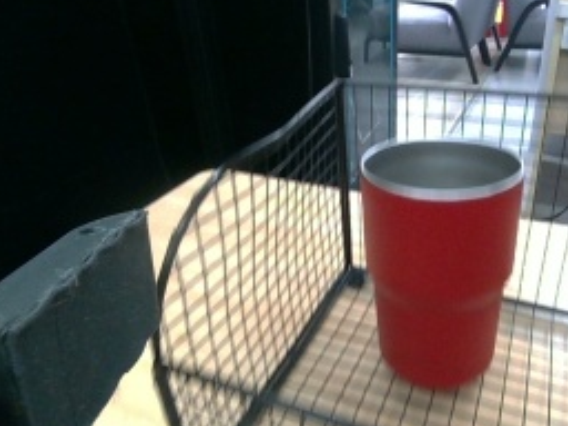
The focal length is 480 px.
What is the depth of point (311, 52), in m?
1.38
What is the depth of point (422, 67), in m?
3.49
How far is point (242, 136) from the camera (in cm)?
156.3
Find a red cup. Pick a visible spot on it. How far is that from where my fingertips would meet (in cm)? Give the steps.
Where the fingertips would meet: at (387, 223), depth ~ 11.2 cm
Red cup: at (442, 256), depth ~ 23.0 cm
Ahead = object depth - fingertip depth = 23.0 - 11.2 = 11.8 cm
Right of the fingertips ~ 3.5 cm
Down from the fingertips ~ 2.3 cm
Distance = sqrt(ahead**2 + right**2 + down**2) = sqrt(11.8**2 + 3.5**2 + 2.3**2) = 12.5 cm
